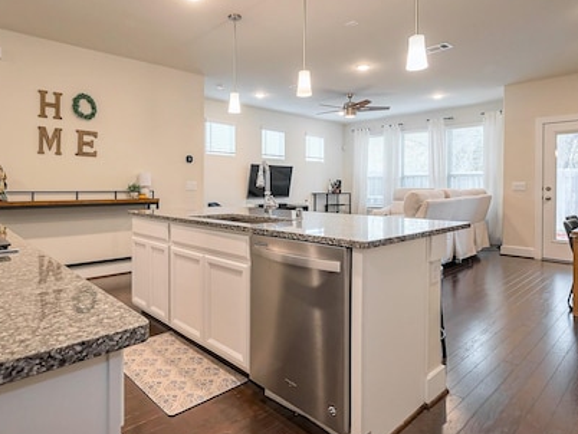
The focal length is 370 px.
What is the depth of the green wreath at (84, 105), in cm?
425.4
